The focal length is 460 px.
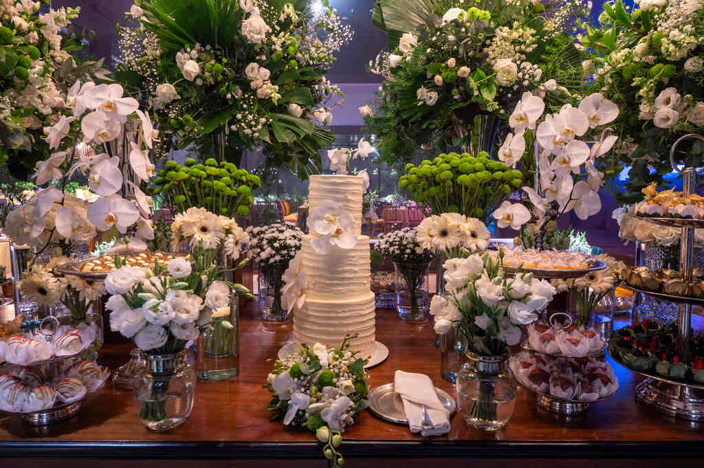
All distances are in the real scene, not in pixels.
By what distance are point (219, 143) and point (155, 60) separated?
43 centimetres

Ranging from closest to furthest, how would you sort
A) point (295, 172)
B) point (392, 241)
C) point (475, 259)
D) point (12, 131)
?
point (475, 259) → point (12, 131) → point (392, 241) → point (295, 172)

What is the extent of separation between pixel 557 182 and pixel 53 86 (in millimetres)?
1524

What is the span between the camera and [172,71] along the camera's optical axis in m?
1.79

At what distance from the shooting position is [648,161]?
148 cm

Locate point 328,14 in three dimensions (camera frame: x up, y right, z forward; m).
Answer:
(0.99, -0.10, 2.07)

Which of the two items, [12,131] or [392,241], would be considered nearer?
[12,131]

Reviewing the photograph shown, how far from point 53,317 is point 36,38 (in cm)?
83

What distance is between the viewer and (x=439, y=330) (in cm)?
96

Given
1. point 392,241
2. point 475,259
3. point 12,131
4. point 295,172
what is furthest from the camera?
point 295,172

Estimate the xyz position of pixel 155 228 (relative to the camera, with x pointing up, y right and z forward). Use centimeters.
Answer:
(2, -62, 145)

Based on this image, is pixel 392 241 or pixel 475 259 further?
pixel 392 241

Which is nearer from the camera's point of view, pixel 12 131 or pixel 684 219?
pixel 684 219

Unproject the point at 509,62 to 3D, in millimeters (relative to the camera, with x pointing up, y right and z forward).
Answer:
(593, 547, 1596)

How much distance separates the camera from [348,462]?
37.3 inches

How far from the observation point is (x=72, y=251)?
143 cm

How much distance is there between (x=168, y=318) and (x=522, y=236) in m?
1.08

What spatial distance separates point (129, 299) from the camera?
0.87 metres

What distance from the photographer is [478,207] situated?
4.58 ft

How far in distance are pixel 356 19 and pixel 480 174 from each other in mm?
3784

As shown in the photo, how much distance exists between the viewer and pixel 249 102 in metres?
1.74

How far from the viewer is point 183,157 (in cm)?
196

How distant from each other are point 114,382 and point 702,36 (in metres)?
1.85
